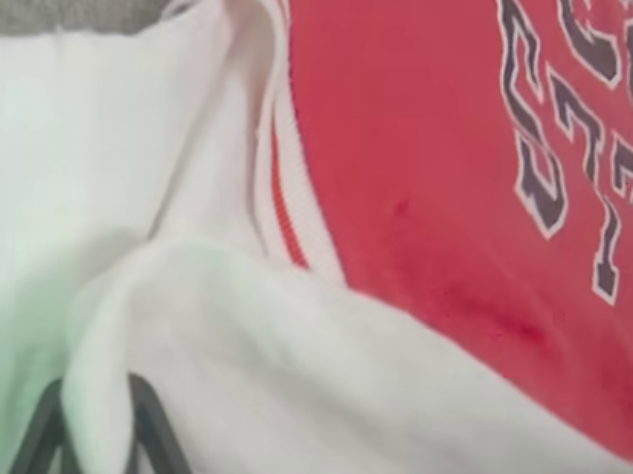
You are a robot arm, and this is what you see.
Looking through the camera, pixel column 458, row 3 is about 19.9cm away.
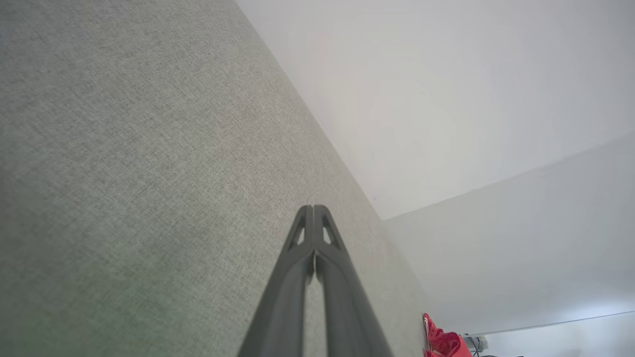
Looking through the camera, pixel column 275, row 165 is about 24.8cm away.
